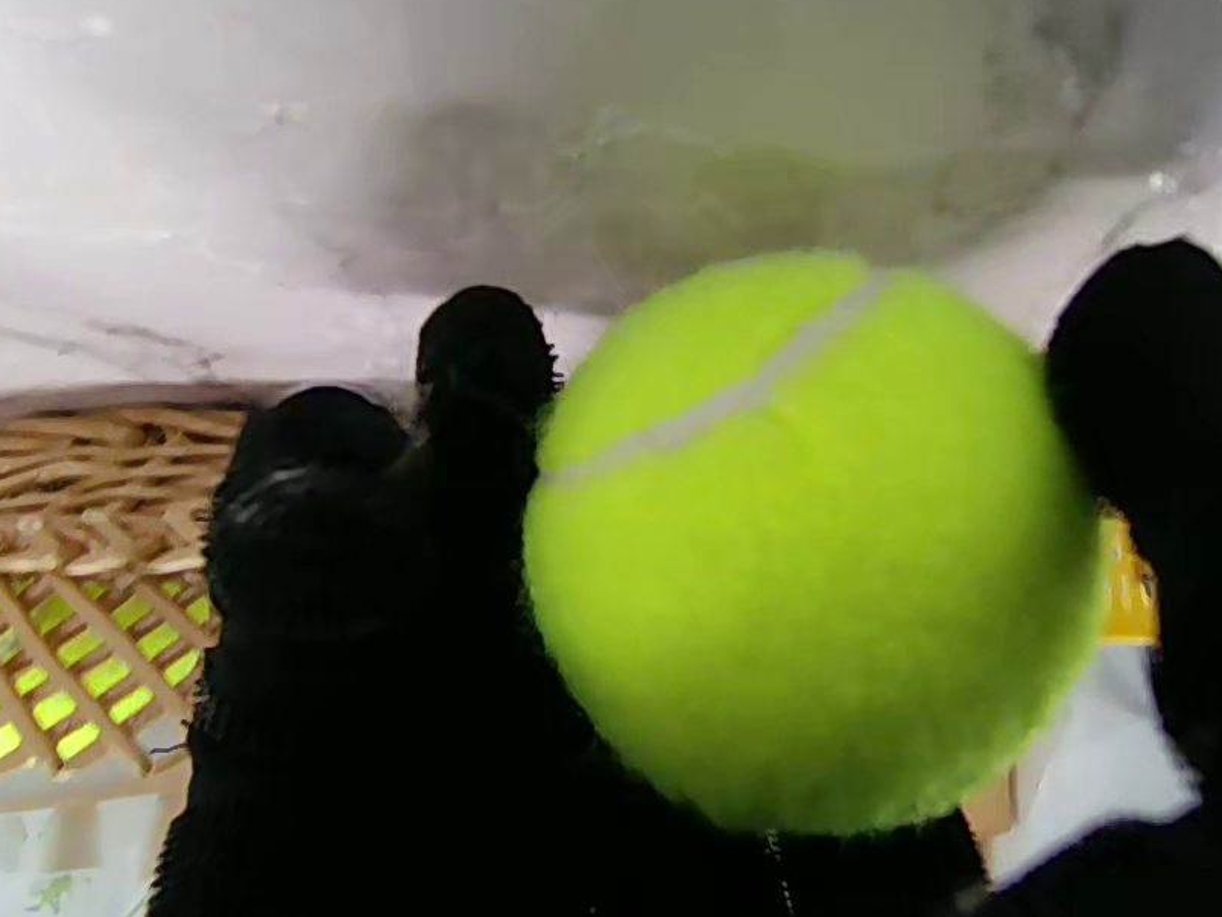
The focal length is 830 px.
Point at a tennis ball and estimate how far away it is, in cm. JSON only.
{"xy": [806, 542], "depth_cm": 7.7}
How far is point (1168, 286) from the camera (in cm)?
7.9
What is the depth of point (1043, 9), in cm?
7.2
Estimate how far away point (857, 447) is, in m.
0.079
